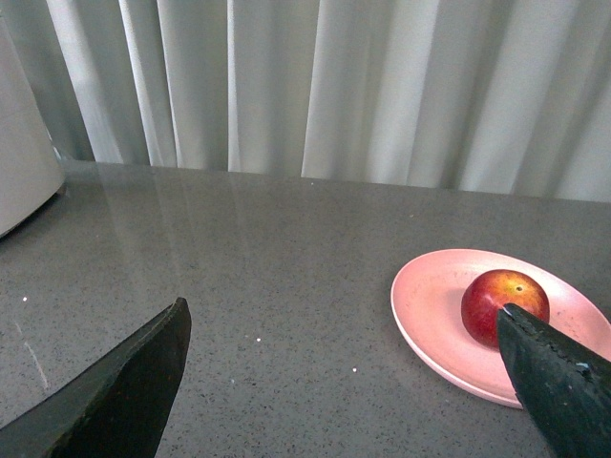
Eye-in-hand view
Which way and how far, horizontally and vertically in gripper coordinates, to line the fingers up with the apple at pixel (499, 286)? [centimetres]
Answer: 18.3 centimetres to the right; 16.1 centimetres down.
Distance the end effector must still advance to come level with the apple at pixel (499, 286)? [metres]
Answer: Approximately 0.219 metres.
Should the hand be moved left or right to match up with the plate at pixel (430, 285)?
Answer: Right.
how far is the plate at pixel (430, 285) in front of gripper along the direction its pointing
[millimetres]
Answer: Approximately 301 millimetres.
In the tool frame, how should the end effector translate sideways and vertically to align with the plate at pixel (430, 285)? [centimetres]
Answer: 14.7 centimetres to the right; 22.3 centimetres down.
